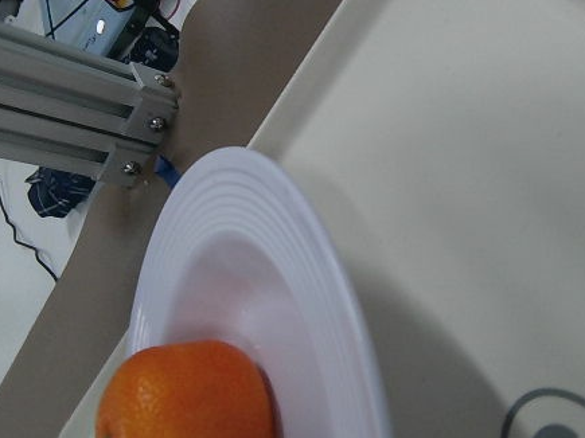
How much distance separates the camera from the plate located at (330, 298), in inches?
Roughly 6 inches from the viewpoint.
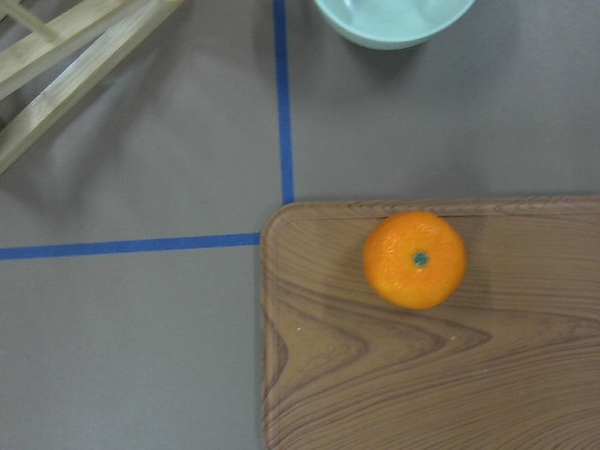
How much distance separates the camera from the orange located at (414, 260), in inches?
Roughly 12 inches from the viewpoint.
